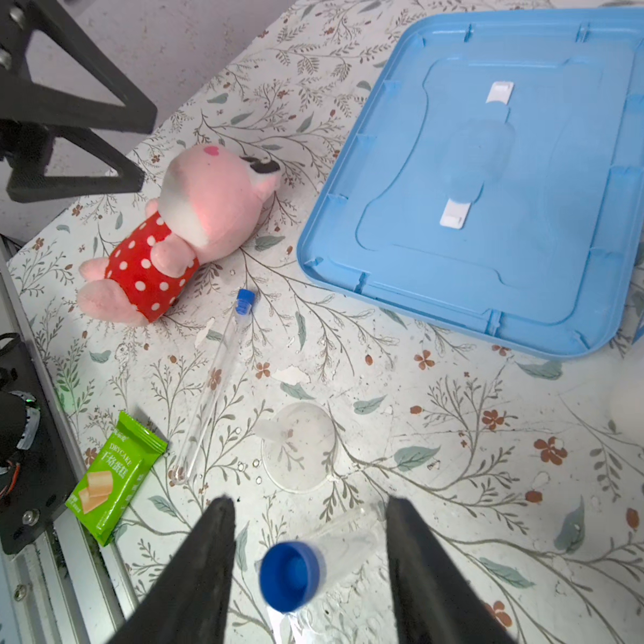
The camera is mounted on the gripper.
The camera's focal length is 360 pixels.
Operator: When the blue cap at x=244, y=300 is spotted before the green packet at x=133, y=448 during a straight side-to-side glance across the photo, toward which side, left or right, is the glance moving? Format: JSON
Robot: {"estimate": "left"}
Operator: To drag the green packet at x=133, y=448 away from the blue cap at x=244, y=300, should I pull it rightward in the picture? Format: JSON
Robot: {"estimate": "no"}
